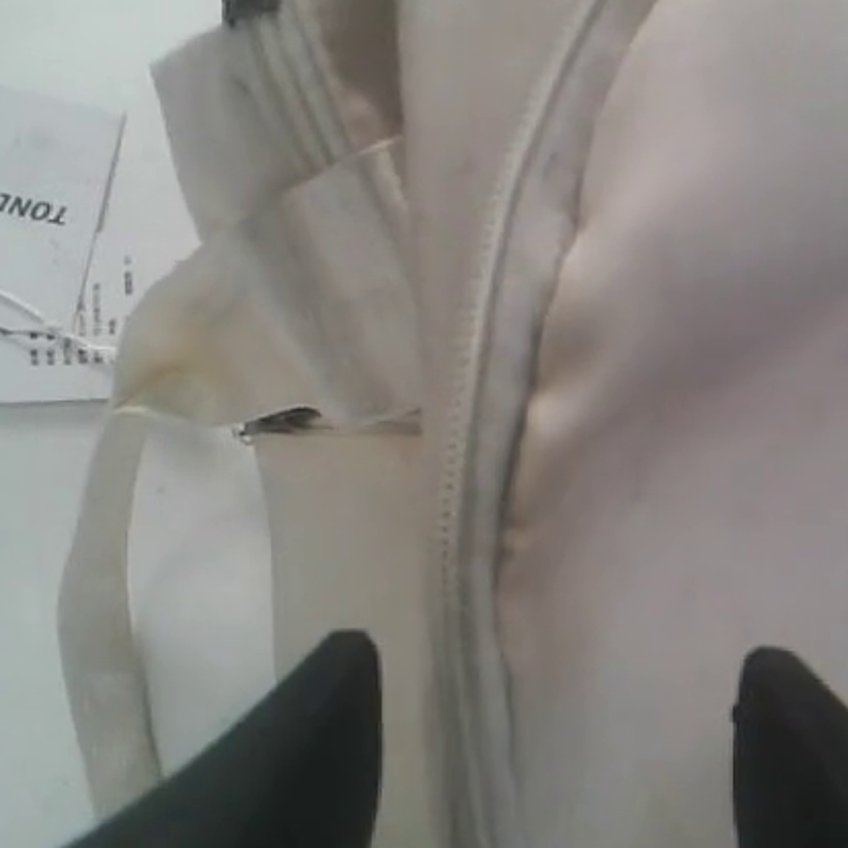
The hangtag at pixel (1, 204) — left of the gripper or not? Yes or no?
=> Yes
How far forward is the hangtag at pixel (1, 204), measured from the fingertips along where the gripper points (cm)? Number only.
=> 19.2
